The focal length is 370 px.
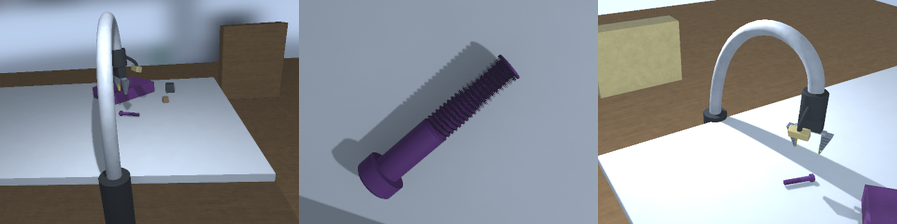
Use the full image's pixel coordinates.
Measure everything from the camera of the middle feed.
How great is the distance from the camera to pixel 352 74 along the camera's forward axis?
195mm

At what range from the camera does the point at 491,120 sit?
0.20 m

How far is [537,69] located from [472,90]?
0.134 ft

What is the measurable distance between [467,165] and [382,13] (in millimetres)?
94

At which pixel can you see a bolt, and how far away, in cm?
(432, 131), 18.2 cm

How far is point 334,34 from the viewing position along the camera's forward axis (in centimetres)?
19.0

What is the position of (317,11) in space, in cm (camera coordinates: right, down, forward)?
(-6.6, -5.1, 18.8)

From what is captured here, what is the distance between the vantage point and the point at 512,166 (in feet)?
0.68

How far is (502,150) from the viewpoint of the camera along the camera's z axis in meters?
0.20

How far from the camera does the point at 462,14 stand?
0.621 feet

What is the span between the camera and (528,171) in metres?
0.21

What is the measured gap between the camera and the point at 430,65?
0.19 meters

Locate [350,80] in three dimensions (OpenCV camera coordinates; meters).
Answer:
(-0.052, -0.017, 0.196)
